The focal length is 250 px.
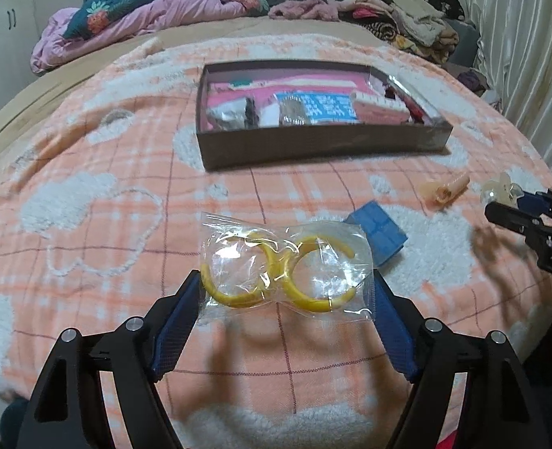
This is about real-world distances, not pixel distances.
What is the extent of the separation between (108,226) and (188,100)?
0.713 ft

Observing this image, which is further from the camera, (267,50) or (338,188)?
(267,50)

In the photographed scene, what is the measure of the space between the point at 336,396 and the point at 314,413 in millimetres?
17

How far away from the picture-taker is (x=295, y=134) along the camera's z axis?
0.690 ft

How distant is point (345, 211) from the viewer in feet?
0.648

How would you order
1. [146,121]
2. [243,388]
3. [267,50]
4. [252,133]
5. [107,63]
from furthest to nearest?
[107,63] → [267,50] → [146,121] → [252,133] → [243,388]

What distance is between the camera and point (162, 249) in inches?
6.55

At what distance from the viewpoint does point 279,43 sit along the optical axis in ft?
1.850

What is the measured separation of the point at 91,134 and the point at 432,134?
44.5cm

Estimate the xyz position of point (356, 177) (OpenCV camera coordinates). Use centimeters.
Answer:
(7.4, -4.3, 21.9)

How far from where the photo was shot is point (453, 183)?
21.1cm

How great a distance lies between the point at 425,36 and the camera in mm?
1087

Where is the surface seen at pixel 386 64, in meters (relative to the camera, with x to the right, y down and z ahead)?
(0.299, -0.429, 0.527)

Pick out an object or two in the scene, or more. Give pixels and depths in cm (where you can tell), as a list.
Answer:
- small blue box (381, 233): 16.3 cm
- clip (500, 193)
- curtain (547, 55)
- brown jewelry box (324, 148): 22.9 cm

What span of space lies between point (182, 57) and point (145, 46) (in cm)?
20.3

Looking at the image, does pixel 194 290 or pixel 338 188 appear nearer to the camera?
pixel 194 290

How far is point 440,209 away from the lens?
0.689ft

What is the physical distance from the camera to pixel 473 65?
114.3 centimetres
